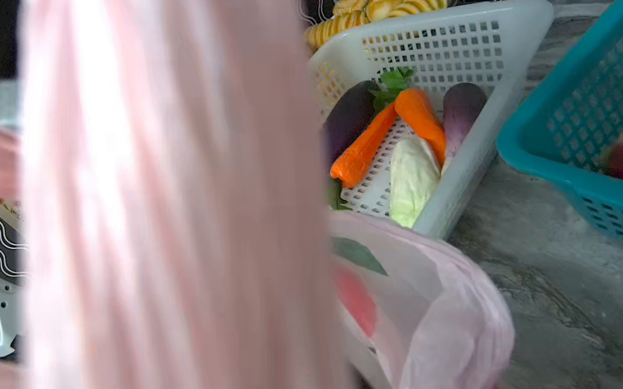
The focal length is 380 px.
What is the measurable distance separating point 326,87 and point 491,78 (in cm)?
19.3

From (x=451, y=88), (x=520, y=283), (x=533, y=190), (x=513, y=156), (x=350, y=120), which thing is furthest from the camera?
(x=350, y=120)

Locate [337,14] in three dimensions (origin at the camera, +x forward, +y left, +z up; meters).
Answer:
(0.767, -0.049, 0.338)

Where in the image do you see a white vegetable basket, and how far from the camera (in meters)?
(442, 42), 0.482 meters

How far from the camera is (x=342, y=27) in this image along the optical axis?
714 millimetres

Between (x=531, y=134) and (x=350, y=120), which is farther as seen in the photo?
(x=350, y=120)

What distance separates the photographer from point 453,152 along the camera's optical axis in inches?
16.07

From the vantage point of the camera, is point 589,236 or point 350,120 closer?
point 589,236

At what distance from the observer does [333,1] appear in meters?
0.842

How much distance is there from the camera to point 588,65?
0.349m

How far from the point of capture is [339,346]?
8.0cm

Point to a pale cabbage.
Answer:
(410, 180)

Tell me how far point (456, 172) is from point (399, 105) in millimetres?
198

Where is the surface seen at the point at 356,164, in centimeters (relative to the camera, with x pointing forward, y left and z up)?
(49.4, -4.9, 3.7)

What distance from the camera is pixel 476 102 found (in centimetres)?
45.0

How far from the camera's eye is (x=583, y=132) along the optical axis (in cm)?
36.2

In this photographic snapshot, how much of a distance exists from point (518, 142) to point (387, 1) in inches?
17.78

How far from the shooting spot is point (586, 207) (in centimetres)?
34.0

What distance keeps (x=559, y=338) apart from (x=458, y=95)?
0.231 meters
